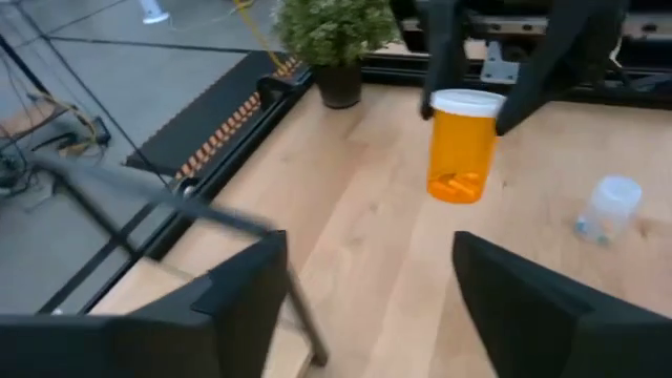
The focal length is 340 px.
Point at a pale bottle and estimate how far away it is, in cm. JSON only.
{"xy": [607, 208], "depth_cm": 29.5}
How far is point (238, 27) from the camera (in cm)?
320.9
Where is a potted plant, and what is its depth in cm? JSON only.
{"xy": [335, 38], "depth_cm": 42.0}
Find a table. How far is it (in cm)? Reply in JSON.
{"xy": [347, 210], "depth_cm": 39.6}
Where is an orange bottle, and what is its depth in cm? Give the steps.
Position in the image: (460, 146)
Opposite edges: (462, 202), (468, 89)
Apparent size = sqrt((468 - 462)^2 + (202 - 89)^2) = 113 px
Real size: about 7.1 cm
Distance from the camera = focal length * real size / apparent size = 340 * 7.1 / 113 = 21.4 cm
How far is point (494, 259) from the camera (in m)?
0.08
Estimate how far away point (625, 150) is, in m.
0.40
